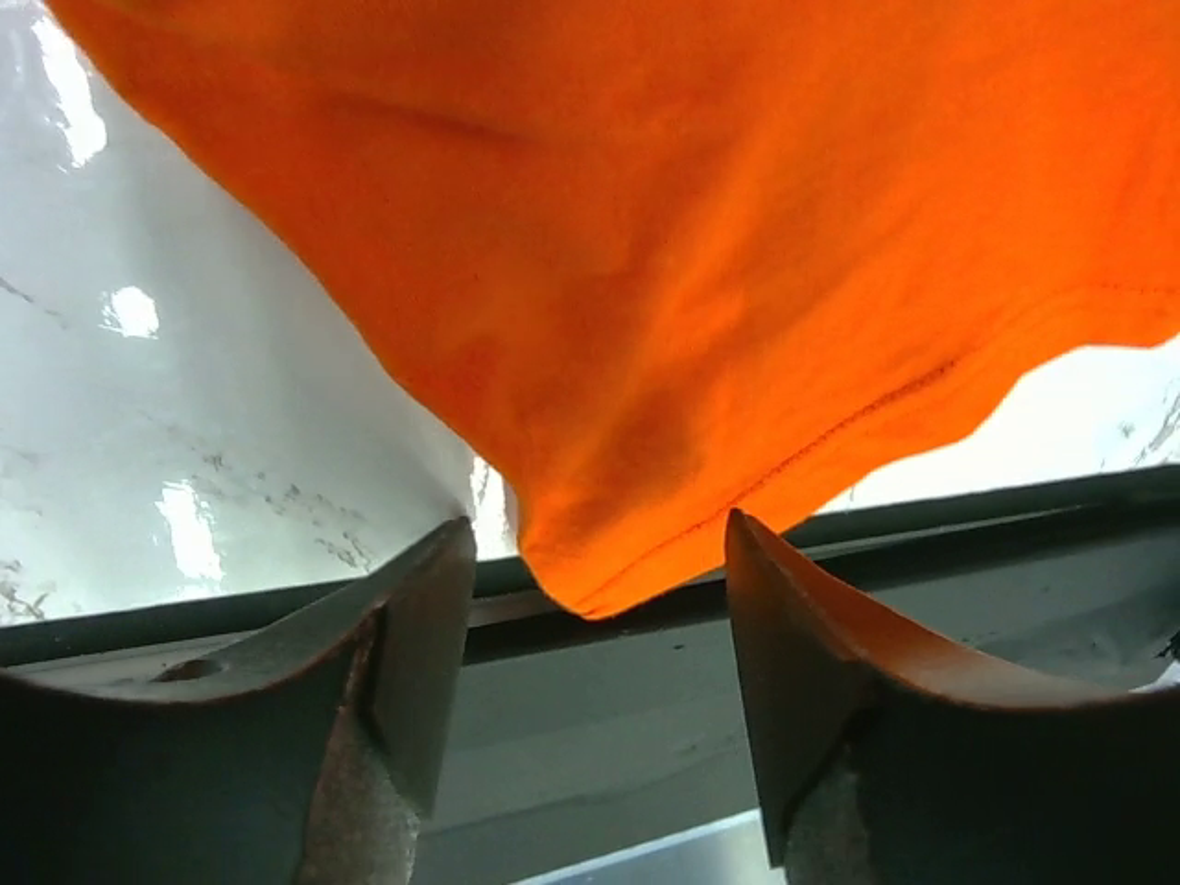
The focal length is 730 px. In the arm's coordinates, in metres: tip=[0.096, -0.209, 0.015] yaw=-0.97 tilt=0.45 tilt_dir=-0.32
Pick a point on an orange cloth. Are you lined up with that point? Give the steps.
Orange cloth: pixel (703, 257)
Going straight down, the gripper lands at: (579, 513)
Gap right in the image ≈ 0.025 m
Gap up in the image ≈ 0.053 m
Image right, in the arm's axes = (cos(yaw), sin(yaw)) = (cos(-0.97), sin(-0.97)) = (0.565, -0.825)
Image up, in the arm's axes = (-sin(yaw), cos(yaw)) = (0.825, 0.565)
Move = gap right × image right + gap up × image up = 0.025 × (0.565, -0.825) + 0.053 × (0.825, 0.565) = (0.058, 0.009) m
Target = tip + move = (0.096, -0.209) + (0.058, 0.009) = (0.154, -0.200) m
Distance to move = √(0.058² + 0.009²) = 0.059 m
Lined up (within 0.02 m)? 0.059 ≥ 0.02, so no
